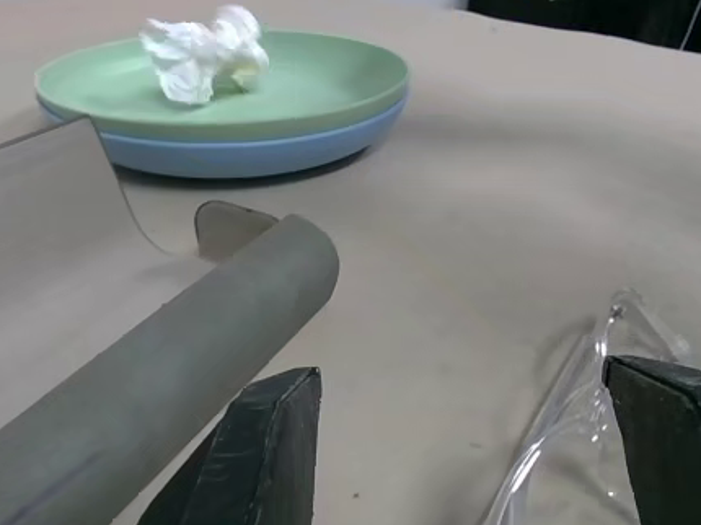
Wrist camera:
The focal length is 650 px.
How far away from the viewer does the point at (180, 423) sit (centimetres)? 14.7 centimetres
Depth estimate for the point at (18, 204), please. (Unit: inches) 8.4 inches
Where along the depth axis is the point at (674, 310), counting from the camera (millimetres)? 217 millimetres
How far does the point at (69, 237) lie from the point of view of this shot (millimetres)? 230 millimetres
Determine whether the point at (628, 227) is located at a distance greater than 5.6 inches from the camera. yes
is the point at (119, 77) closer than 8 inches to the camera no
